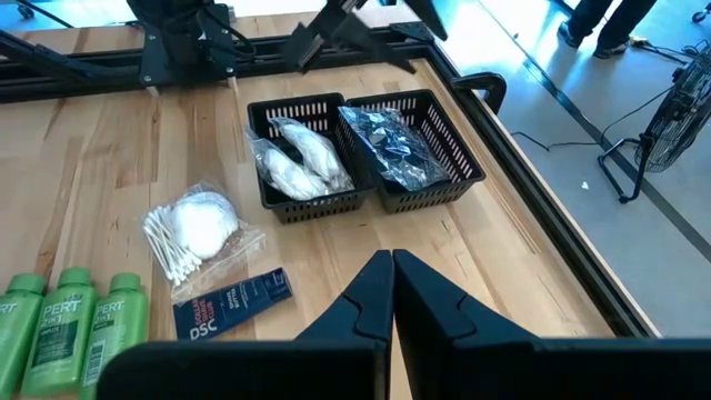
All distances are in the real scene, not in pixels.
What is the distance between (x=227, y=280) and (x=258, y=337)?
2.49 inches

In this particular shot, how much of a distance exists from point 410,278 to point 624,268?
1633mm

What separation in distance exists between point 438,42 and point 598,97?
192.5 centimetres

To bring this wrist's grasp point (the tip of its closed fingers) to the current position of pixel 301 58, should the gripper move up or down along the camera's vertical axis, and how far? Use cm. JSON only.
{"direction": "up", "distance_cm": 13.9}

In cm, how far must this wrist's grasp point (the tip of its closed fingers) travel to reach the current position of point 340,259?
25.9

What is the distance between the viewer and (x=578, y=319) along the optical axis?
34.2 cm

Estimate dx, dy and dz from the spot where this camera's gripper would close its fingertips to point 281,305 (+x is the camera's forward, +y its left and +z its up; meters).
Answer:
(0.221, 0.086, -0.078)

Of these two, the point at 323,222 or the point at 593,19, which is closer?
the point at 323,222

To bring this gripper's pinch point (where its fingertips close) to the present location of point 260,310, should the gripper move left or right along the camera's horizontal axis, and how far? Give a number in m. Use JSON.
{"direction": "left", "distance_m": 0.099}

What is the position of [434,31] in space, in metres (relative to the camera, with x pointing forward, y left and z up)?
(0.316, -0.063, 0.148)

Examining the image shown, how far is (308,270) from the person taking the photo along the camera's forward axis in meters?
0.354

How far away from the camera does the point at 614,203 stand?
1.559 m

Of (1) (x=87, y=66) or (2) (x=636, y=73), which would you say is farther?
(2) (x=636, y=73)

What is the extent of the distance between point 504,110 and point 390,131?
1.714 metres

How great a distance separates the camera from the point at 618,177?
65.08 inches

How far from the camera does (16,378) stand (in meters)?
0.271

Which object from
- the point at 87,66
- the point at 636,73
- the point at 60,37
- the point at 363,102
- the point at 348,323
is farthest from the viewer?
the point at 636,73

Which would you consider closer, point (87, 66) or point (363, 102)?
point (363, 102)

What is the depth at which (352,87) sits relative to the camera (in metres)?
0.537

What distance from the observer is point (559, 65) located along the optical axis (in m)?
2.237

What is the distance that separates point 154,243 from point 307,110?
222mm

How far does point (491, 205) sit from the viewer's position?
420 millimetres

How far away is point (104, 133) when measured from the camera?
44.5 centimetres

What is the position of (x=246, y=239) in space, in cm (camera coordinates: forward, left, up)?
(36.6, 11.9, -4.0)

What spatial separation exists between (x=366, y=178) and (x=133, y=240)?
242 mm

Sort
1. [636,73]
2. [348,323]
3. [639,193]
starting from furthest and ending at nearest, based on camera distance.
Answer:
[636,73], [639,193], [348,323]

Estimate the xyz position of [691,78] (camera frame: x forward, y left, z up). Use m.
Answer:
(1.332, -1.220, 0.453)
